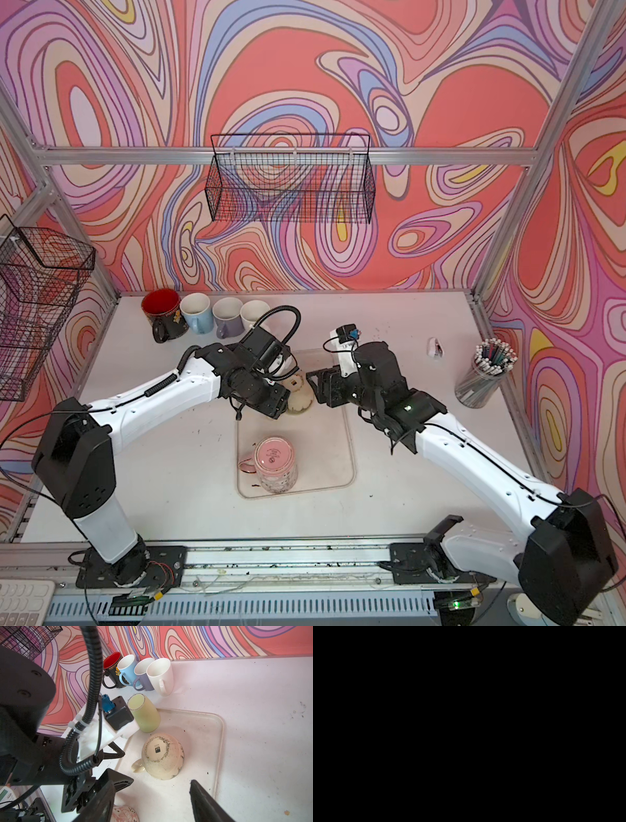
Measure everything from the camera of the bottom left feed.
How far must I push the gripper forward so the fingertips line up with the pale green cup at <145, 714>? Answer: In the pointing direction, the distance still to close between the jaws and the pale green cup at <145, 714> is 22.4 cm.
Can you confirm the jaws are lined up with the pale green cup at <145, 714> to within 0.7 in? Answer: nope
